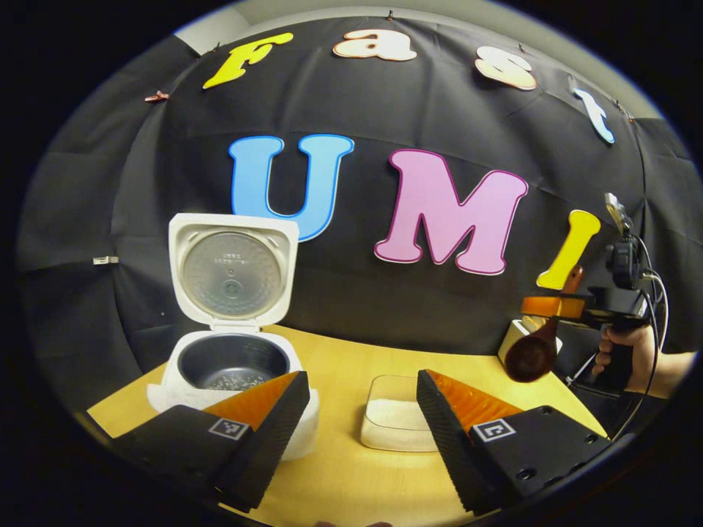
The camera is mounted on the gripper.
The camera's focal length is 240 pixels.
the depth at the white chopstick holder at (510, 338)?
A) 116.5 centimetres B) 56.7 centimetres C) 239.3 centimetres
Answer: B
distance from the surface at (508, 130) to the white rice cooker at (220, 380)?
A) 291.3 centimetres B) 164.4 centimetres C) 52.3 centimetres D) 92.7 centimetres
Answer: D
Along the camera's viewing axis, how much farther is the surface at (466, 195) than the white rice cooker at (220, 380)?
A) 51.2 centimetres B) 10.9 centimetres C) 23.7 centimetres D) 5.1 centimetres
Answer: B
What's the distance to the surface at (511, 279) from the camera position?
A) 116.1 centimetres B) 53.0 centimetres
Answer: B
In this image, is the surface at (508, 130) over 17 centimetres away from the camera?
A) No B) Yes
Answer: B
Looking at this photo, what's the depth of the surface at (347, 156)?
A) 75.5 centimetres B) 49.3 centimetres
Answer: B
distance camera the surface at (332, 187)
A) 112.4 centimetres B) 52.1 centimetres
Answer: B
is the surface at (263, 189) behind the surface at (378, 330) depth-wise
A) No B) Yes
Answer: A
